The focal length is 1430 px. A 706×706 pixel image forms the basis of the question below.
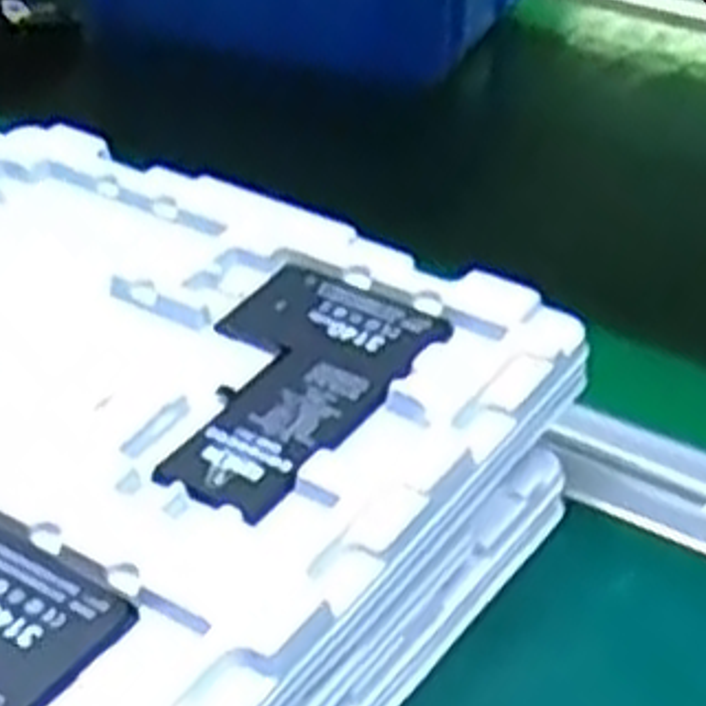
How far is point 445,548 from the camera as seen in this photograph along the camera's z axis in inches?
14.20

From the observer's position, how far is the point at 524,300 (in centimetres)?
40.8

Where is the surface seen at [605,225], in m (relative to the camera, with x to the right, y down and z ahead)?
(0.118, -0.059, 0.668)

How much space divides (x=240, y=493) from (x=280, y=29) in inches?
14.74

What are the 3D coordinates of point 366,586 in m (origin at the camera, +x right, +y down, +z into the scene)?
(0.003, 0.054, 0.330)

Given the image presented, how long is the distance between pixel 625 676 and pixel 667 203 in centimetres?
33.7

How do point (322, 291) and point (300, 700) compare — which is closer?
point (300, 700)

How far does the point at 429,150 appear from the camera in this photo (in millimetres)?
679

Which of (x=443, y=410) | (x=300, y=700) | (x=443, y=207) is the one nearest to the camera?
(x=300, y=700)

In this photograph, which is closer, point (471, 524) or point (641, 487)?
point (471, 524)

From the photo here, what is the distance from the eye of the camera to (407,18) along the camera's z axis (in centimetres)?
64.4

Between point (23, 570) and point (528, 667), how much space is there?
13.4 cm

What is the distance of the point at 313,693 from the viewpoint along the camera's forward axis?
32.4 cm

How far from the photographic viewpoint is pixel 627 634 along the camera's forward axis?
38.2cm

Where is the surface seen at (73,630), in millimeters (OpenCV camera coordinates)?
(-62, 62, 314)

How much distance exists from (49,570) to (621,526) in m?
0.169

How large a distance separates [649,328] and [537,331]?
28.8 centimetres

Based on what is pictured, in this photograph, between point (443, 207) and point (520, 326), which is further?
point (443, 207)

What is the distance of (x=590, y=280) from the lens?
673 mm

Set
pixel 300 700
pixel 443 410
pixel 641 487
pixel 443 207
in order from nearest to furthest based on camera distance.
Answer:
pixel 300 700
pixel 443 410
pixel 641 487
pixel 443 207

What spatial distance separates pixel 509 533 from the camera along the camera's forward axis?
1.292 ft

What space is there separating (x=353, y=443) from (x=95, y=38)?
0.405m

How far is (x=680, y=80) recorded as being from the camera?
65.4cm
